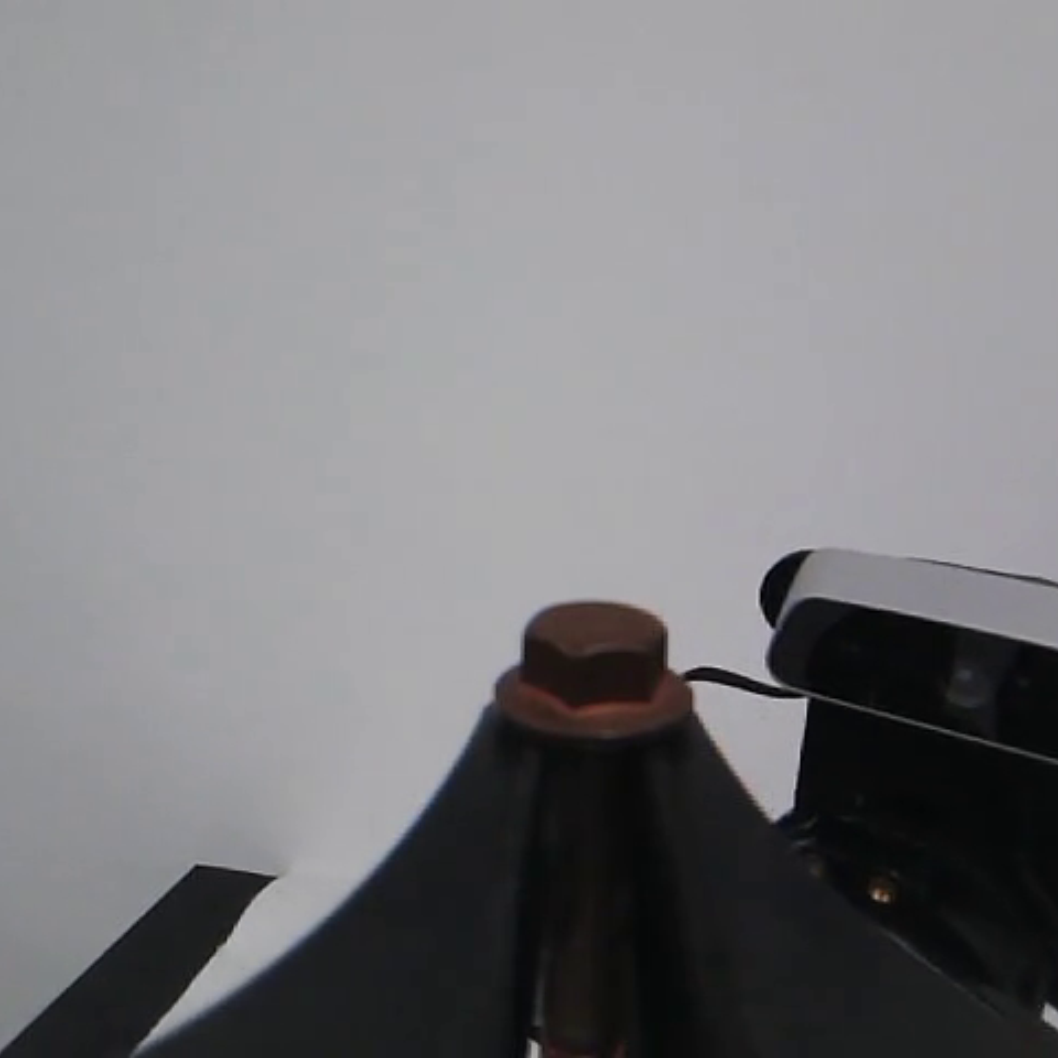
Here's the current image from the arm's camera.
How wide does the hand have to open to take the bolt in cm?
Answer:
1.5 centimeters.
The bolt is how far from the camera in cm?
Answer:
10.6 centimeters.
